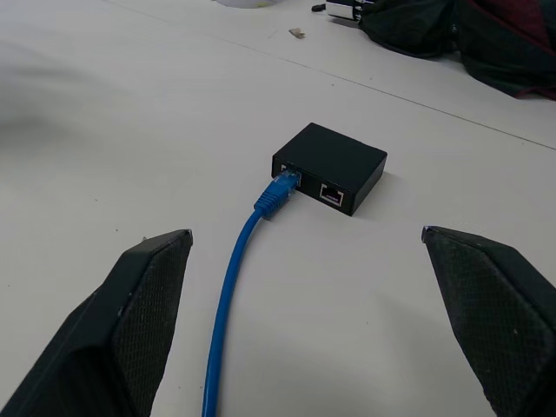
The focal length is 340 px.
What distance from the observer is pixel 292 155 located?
21.1cm

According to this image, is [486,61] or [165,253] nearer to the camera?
[165,253]

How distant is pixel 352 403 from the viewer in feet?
0.41

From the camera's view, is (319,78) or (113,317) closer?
(113,317)

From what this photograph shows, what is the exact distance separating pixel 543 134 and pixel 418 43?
0.17 metres

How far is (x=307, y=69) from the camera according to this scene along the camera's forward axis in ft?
1.12

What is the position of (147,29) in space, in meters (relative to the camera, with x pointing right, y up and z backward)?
(-0.147, 0.208, -0.397)

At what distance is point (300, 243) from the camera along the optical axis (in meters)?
0.18

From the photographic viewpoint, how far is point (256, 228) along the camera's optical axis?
0.629ft

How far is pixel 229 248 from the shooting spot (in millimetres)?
182

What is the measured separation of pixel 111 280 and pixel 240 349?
90 mm

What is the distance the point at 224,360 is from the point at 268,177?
117mm

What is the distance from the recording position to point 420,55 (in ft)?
1.24

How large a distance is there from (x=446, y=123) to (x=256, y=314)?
227 mm

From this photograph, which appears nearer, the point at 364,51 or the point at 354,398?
the point at 354,398

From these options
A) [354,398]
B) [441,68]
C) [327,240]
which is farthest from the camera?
[441,68]

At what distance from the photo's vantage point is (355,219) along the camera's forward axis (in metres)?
0.20

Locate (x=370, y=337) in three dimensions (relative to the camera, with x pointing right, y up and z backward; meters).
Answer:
(0.040, -0.054, -0.143)

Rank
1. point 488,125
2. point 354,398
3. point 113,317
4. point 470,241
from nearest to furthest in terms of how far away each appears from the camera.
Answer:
point 113,317 → point 470,241 → point 354,398 → point 488,125

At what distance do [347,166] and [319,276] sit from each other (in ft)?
0.24

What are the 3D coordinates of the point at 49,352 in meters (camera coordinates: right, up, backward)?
(-0.038, -0.025, -0.058)

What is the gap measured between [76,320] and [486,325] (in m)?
0.08

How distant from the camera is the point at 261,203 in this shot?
0.633ft
